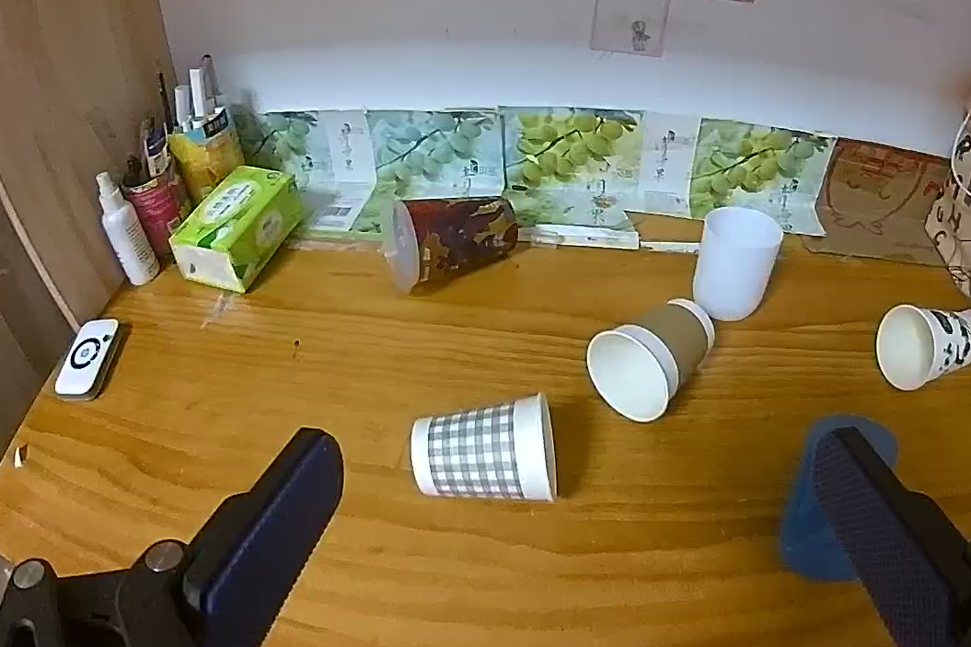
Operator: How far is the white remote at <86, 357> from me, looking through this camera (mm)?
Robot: Seen from the camera, the white remote at <86, 357> lies at a depth of 394 millimetres.
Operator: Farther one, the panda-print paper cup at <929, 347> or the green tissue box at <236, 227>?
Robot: Of the two, the panda-print paper cup at <929, 347> and the green tissue box at <236, 227>, the farther is the green tissue box.
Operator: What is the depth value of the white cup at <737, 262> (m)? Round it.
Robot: The z-distance from the camera to the white cup at <737, 262> is 0.45 metres.
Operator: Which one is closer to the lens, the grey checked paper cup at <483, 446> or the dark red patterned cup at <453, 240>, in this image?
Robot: Comparing the grey checked paper cup at <483, 446> with the dark red patterned cup at <453, 240>, the nearer to the camera is the grey checked paper cup.
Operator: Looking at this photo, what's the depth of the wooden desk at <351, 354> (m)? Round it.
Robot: The camera sees the wooden desk at <351, 354> at a depth of 0.45 metres.
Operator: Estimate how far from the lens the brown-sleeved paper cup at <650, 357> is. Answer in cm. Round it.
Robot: The brown-sleeved paper cup at <650, 357> sits 38 centimetres from the camera.
